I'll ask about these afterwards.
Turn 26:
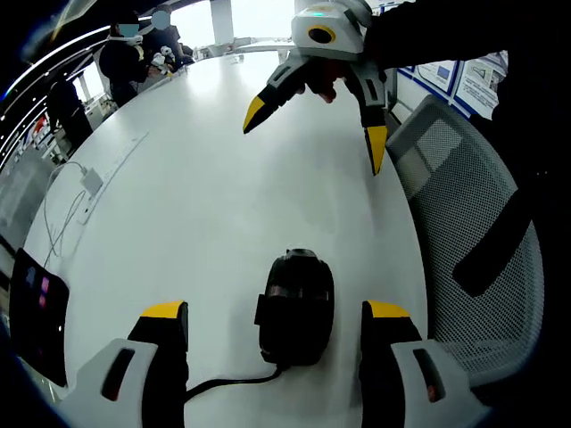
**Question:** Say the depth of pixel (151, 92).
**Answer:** 70.6 cm

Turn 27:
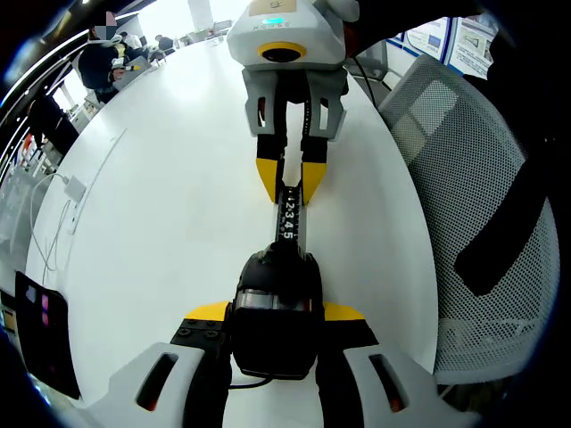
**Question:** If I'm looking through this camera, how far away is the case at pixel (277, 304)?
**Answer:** 7.7 cm

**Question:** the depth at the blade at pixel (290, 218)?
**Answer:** 18.2 cm

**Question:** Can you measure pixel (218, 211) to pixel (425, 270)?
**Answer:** 24.2 cm

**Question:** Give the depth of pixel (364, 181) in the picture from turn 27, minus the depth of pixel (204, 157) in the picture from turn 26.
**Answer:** -9.2 cm

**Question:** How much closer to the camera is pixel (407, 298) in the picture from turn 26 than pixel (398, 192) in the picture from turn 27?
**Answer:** 2.7 cm

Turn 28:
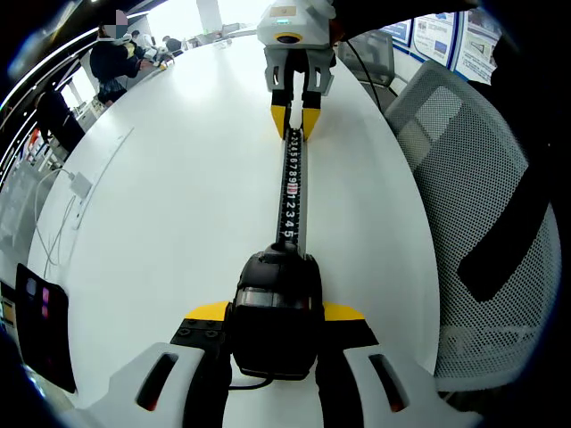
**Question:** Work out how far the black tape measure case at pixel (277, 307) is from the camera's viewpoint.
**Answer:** 7.5 cm

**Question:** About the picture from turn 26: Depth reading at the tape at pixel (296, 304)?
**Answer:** 9.6 cm

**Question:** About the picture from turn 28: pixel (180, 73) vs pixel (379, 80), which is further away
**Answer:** pixel (379, 80)

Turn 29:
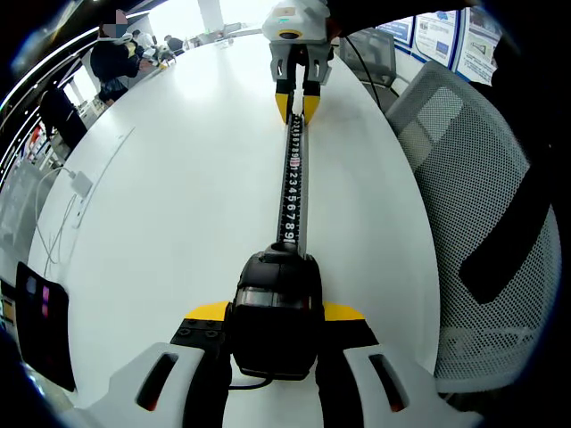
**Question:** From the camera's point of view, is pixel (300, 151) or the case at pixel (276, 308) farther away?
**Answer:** pixel (300, 151)

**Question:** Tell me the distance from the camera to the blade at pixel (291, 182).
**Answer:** 20.9 cm

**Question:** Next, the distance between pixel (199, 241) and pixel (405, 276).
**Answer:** 22.3 cm

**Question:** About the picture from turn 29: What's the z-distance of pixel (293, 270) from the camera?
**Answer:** 8.9 cm

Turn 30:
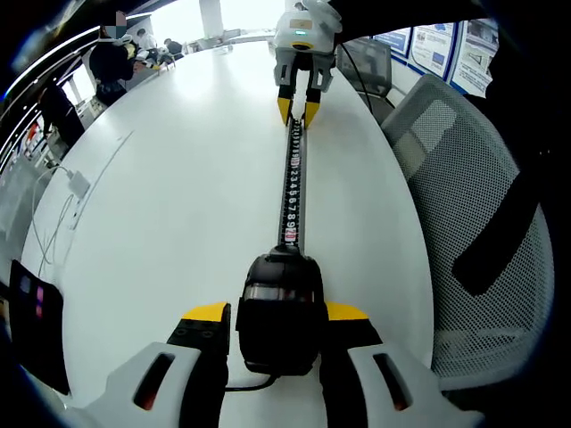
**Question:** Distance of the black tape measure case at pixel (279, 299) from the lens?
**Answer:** 7.7 cm

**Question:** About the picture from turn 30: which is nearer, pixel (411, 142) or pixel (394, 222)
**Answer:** pixel (394, 222)

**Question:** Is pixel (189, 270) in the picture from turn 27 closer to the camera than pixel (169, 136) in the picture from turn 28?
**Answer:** yes

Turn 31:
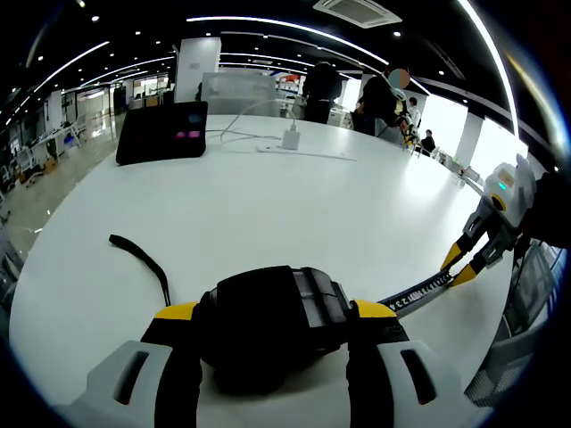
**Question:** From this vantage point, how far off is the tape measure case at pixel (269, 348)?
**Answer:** 6.3 cm

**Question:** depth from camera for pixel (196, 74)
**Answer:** 317.0 cm

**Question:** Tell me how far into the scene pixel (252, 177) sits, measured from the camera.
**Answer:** 33.2 cm

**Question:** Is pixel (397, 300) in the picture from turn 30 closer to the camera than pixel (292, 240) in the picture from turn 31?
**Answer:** yes

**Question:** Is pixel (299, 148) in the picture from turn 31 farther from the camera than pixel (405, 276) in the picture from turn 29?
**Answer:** yes

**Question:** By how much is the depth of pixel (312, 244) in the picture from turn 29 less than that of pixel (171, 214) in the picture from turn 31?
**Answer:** 4.0 cm

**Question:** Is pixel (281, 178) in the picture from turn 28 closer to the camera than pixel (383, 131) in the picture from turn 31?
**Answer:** yes

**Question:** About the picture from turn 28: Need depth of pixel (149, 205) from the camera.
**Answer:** 21.7 cm

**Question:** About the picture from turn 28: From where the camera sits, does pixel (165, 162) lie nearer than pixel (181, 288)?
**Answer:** no

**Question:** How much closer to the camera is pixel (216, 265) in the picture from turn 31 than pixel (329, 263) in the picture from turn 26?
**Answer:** 2.7 cm

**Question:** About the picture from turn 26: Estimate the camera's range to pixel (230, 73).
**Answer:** 68.5 cm

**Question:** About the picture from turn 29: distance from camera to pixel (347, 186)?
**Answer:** 21.1 cm

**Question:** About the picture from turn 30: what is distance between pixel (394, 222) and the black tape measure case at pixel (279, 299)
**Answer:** 18.8 cm

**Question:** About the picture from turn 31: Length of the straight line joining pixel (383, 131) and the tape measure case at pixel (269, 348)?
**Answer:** 156.9 cm

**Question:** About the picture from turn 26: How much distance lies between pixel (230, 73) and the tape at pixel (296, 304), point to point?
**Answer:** 97.6 cm

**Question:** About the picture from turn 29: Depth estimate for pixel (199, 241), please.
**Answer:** 19.0 cm

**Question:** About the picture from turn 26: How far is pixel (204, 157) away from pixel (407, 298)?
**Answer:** 37.6 cm

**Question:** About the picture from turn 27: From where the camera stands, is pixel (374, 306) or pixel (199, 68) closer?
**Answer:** pixel (374, 306)

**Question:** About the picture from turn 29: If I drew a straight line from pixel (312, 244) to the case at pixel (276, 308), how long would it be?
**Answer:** 11.3 cm

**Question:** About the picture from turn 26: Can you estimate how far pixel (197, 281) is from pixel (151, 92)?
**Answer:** 114.8 cm

